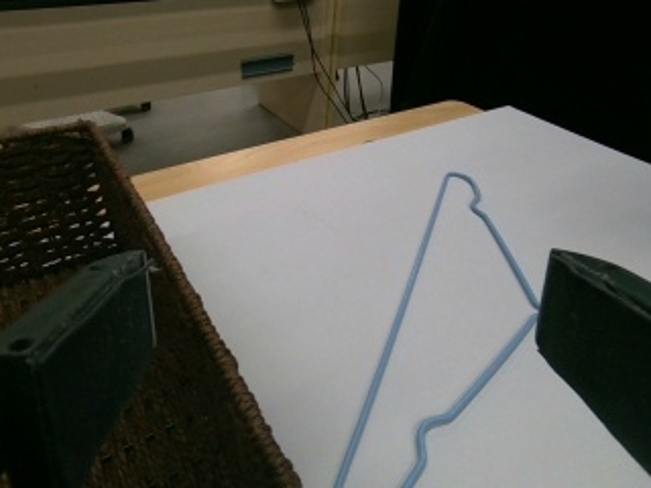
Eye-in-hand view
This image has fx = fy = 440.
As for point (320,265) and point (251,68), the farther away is point (251,68).
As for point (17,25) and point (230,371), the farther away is point (17,25).
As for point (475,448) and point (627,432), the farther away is point (475,448).
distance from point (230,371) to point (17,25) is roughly 134.2 centimetres
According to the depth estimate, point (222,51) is 143.2 centimetres from the camera.
